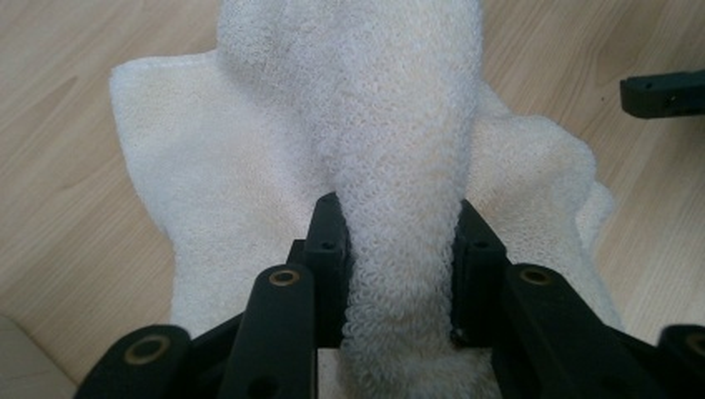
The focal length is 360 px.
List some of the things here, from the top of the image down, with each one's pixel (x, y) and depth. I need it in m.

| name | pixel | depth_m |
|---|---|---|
| black plastic part | [326, 251] | 0.095 |
| black plastic part | [479, 263] | 0.094 |
| black plastic part | [571, 353] | 0.064 |
| black plastic part | [273, 354] | 0.065 |
| black plastic part | [145, 363] | 0.065 |

